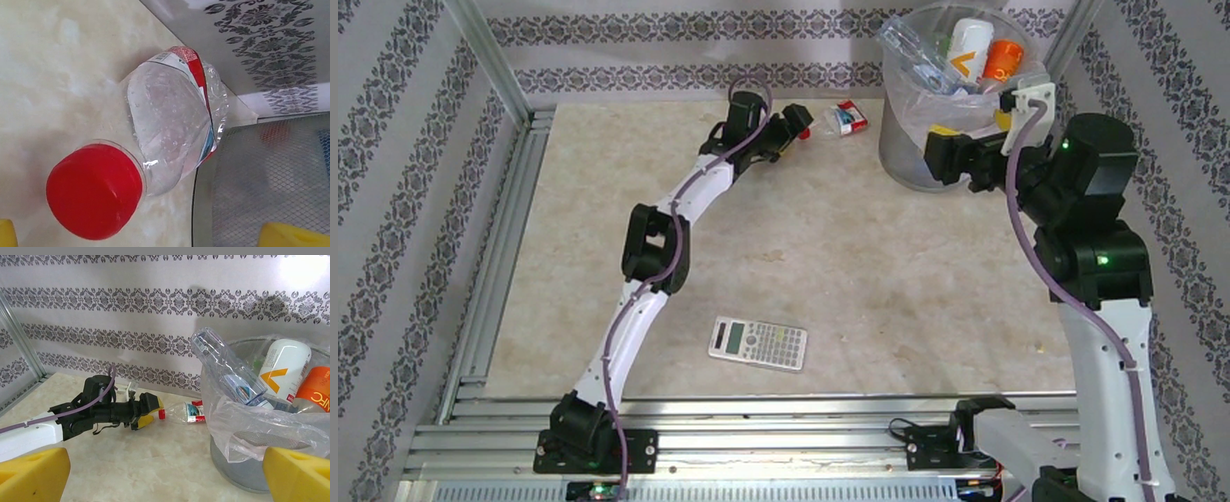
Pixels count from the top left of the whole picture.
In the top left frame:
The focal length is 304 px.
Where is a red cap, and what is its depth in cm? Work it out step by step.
Location: (94, 190)
Endpoints: (61, 224), (128, 156)
Span in the image = √((128 - 61)² + (224 - 156)²) = 95 px
True span ≈ 3.4 cm
Distance = focal length · true span / span in the image = 304 · 3.4 / 95 = 10.9 cm
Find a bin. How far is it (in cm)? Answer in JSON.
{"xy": [277, 200], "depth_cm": 22.9}
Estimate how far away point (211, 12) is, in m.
0.23
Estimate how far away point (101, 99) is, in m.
0.16
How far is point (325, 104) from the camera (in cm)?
48.7
